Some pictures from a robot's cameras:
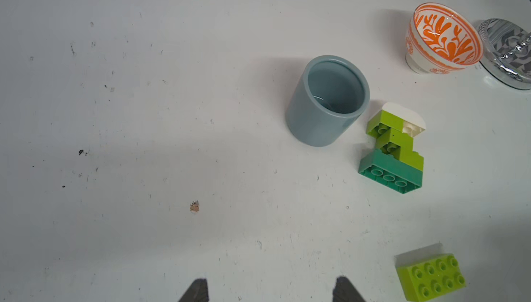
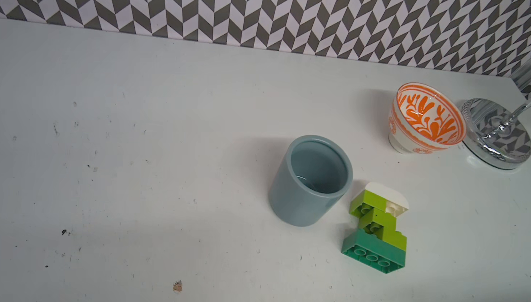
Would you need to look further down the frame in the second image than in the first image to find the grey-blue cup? yes
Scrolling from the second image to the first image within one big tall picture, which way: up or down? down
